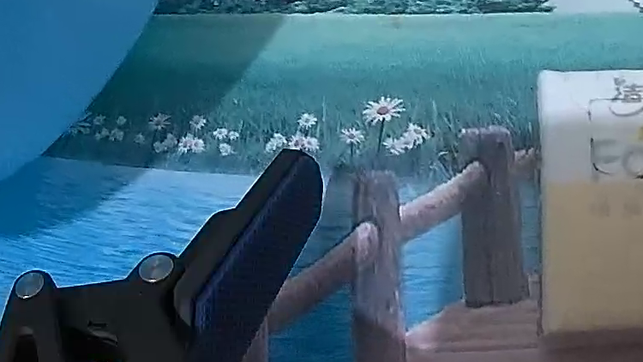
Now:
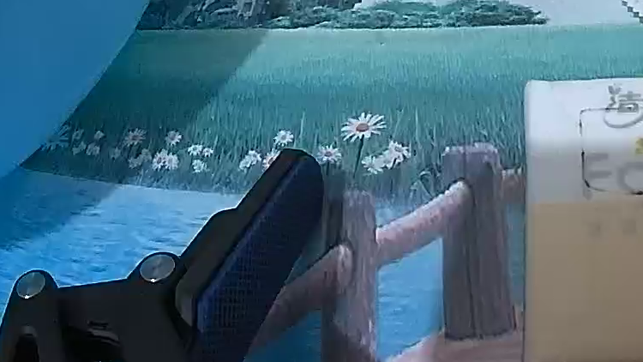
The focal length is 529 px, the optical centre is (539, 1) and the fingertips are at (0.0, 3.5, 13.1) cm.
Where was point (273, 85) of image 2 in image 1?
[293, 69]
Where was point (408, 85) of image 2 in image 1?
[423, 70]
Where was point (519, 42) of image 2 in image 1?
[527, 29]
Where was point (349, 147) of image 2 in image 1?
[371, 129]
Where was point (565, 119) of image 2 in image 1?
[576, 108]
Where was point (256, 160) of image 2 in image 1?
[281, 143]
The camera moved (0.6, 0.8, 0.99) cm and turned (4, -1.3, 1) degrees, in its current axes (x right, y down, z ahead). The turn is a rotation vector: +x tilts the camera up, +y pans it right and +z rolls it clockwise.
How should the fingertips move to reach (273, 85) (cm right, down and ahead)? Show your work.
Match in image 1: (293, 69)
Lens distortion: too large to triangulate
Depth ≈ 13.8 cm
Right of the camera ≈ -7.7 cm
Down from the camera ≈ 2.4 cm
From the fingertips = (right, down, depth) - fingertips = (-7.7, 2.4, 13.8) - (0.0, 3.5, 13.1) = (-7.7, -1.1, 0.7) cm
Between the fingers? no
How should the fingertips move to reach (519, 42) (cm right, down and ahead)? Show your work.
Match in image 1: (527, 29)
Lens distortion: small
Without the rotation = (527, 29) rotated by (-4, 1.3, -1) degrees = (540, 66)
Parallax in y = 66 - 42 = 24 px
Pixels from centre = 66 - 1 = 65 px
Depth = (focal length · move down - pixels from centre · move ahead) / parallax = (529 · 0.8 - 65 · 0.99) / 24 = (423.2 - 64.35) / 24 = 358.85 / 24 = 15.0 cm
Right of the camera = (x - centre x) · depth / focal length = (519 - 539) · 15.0 / 529 = -0.6 cm
Down from the camera = (y - centre y) · depth / focal length = (42 - 1) · 15.0 / 529 = 1.2 cm
From the fingertips = (right, down, depth) - fingertips = (-0.6, 1.2, 15.0) - (0.0, 3.5, 13.1) = (-0.6, -2.3, 1.9) cm
Between the fingers? no
